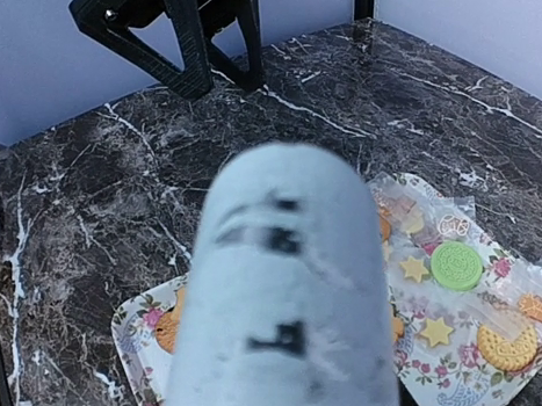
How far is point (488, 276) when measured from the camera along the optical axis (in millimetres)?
288

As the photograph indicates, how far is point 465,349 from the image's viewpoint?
0.811 ft

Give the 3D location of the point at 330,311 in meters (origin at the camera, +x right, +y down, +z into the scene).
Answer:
(0.011, 0.020, 0.070)

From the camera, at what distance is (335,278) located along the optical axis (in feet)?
0.24

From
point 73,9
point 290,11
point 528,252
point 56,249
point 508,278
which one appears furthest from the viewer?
point 290,11

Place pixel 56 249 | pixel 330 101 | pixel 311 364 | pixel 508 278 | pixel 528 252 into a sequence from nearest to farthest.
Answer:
1. pixel 311 364
2. pixel 508 278
3. pixel 528 252
4. pixel 56 249
5. pixel 330 101

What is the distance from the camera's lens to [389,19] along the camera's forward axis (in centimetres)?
69.9

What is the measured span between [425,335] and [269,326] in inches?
9.04

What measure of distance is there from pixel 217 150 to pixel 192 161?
3.1 cm

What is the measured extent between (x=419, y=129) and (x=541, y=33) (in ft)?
0.89

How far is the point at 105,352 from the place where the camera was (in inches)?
10.60

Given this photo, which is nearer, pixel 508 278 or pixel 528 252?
pixel 508 278

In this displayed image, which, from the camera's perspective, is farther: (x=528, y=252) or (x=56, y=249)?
(x=56, y=249)

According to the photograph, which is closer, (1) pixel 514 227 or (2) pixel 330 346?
(2) pixel 330 346

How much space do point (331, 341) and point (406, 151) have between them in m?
0.38

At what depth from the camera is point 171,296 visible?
293 millimetres

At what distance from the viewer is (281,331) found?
0.218ft

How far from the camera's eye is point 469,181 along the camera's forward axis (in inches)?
14.52

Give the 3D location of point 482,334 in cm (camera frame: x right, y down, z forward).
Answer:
(14.8, 9.6, 24.5)

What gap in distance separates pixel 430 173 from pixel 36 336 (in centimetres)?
39.4

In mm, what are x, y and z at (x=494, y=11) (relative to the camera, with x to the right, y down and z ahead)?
(345, -294, 496)

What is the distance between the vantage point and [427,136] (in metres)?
0.42

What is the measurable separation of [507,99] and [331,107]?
0.26 m
